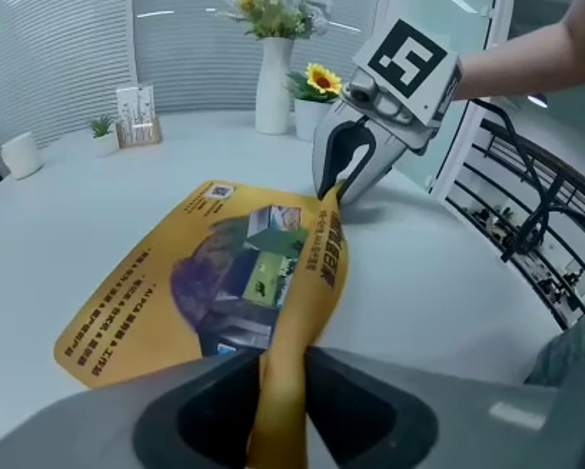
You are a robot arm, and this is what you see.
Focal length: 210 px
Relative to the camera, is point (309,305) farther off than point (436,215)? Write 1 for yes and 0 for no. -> 0
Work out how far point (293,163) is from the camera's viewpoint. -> 386 millimeters
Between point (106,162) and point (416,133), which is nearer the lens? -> point (416,133)
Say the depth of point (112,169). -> 317 millimeters
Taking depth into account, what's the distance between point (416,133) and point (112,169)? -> 471 millimeters
